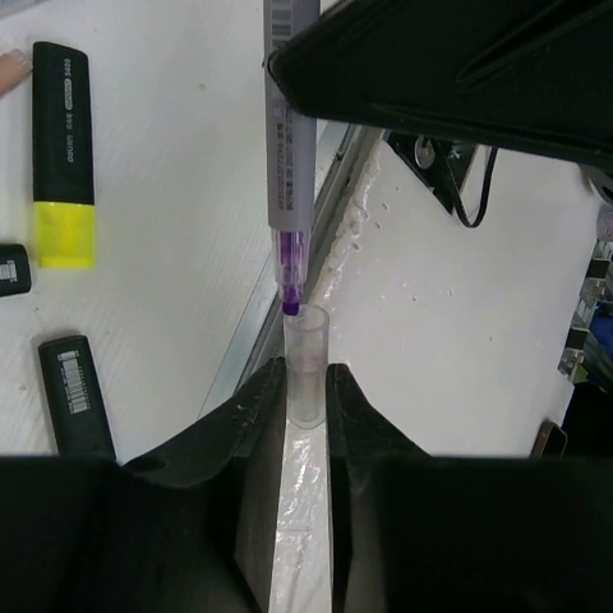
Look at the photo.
How long is the yellow highlighter?
about 0.102 metres

what depth is the yellow highlighter at
about 0.232 metres

